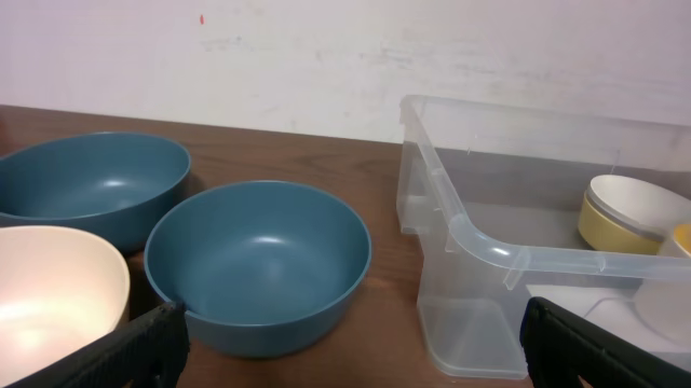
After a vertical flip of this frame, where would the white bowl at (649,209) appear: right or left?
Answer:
right
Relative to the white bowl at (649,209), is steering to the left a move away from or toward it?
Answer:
away from
